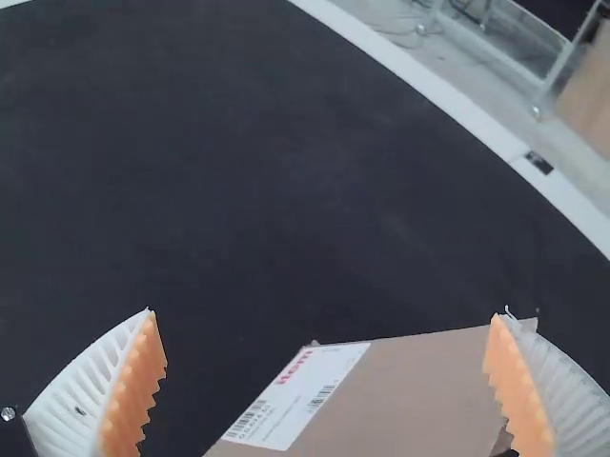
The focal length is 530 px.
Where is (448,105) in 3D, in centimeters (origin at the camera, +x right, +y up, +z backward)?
(17.8, 19.8, -74.7)

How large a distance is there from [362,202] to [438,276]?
0.342 ft

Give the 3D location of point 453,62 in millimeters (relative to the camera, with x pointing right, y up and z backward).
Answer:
(802, 1134, -3145)

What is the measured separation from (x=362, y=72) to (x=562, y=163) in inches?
88.83

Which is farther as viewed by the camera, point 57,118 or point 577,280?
point 577,280

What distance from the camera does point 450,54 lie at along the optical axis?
3.243 m

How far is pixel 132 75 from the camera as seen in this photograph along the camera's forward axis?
1.781 ft

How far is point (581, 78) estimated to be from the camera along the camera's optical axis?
105.67 inches

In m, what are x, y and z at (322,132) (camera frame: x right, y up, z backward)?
(-0.007, 0.116, -0.572)

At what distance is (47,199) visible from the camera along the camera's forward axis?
15.07 inches

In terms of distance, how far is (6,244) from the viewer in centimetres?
33.8

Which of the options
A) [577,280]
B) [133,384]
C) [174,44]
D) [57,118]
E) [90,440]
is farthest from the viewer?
[174,44]

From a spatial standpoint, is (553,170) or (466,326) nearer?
(466,326)

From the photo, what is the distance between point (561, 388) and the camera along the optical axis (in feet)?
0.319

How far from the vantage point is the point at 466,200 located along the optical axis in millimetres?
573

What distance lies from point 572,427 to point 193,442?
26.2 cm

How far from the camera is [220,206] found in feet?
1.456

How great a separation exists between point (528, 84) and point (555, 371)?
3.647 m

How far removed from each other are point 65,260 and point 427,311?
0.979 ft

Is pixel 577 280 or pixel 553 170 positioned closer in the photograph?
pixel 577 280

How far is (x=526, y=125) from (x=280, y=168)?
2.638 meters

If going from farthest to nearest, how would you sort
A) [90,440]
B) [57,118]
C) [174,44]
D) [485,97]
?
[485,97] → [174,44] → [57,118] → [90,440]

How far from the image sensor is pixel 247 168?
0.489m
